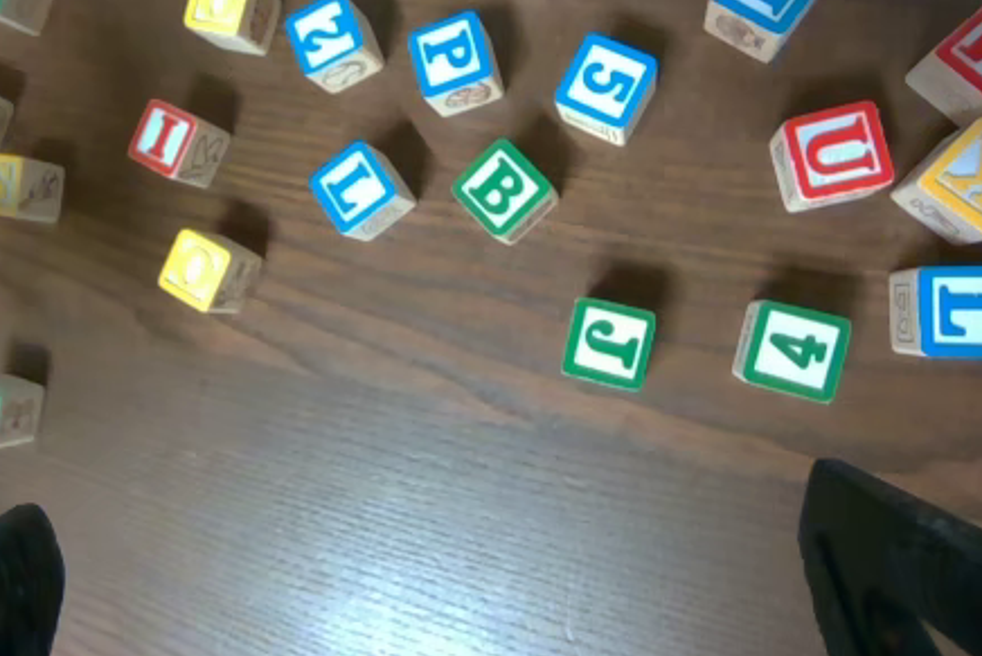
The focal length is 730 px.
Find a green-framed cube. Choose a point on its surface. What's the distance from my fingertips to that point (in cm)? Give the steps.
Where the fingertips would meet: pixel (403, 544), depth ≈ 9.5 cm
Green-framed cube: pixel (616, 328), depth ≈ 27.4 cm
Ahead = object depth - fingertip depth = 27.4 - 9.5 = 17.9 cm
Right of the fingertips ≈ 7.9 cm
Down from the fingertips ≈ -1.5 cm
Total distance = √(ahead² + right² + down²) = √(17.9² + 7.9² + (-1.5)²) = 19.6 cm
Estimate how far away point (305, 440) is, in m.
0.34
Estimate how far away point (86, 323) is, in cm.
38.4
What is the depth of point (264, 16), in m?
0.35
